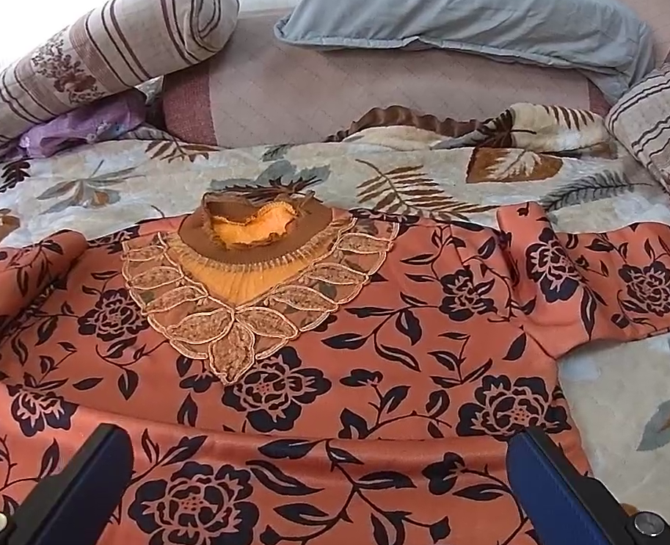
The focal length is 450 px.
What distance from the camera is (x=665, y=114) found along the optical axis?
513 millimetres

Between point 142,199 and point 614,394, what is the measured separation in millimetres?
568

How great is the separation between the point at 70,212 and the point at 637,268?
0.686 m

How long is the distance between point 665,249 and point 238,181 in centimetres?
52.6

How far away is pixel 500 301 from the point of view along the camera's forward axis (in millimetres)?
360

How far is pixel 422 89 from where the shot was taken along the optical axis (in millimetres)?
641

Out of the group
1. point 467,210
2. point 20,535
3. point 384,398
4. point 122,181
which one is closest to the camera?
point 20,535

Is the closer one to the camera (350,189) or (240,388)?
(240,388)

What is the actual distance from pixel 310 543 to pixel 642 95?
75.0 cm

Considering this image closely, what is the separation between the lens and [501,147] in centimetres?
61.0

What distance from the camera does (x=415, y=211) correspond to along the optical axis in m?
0.494

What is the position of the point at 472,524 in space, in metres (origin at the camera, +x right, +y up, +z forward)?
(0.076, -0.136, 0.210)

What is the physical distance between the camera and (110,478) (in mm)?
92

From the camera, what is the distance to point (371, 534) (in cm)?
21.0

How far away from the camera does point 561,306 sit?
12.58 inches

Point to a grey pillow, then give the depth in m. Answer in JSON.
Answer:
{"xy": [463, 4], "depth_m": 0.531}

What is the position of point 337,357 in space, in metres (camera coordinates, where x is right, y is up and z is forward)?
(0.002, -0.062, 0.328)

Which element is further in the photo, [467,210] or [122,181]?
[122,181]
